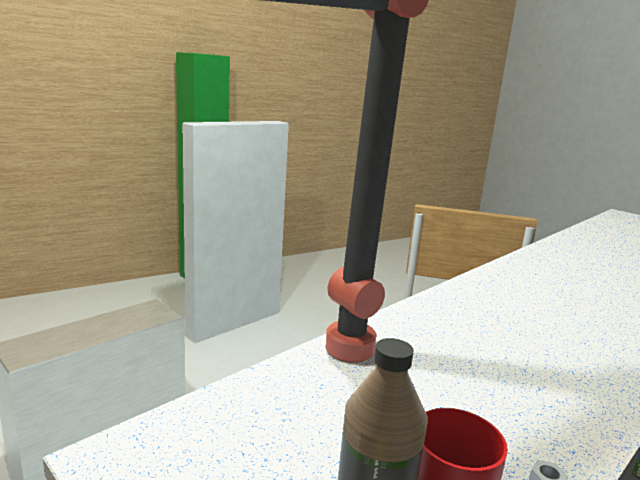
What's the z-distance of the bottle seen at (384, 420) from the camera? 0.39 m or so.
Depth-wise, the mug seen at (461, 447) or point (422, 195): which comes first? Closer: the mug seen at (461, 447)
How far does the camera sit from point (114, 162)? Looks like 2.81 m.
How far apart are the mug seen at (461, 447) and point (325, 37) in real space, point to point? ~3.15 m
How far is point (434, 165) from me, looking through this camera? It's about 4.19 m away.
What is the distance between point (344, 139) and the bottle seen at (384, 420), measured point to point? Estimated: 3.34 m.
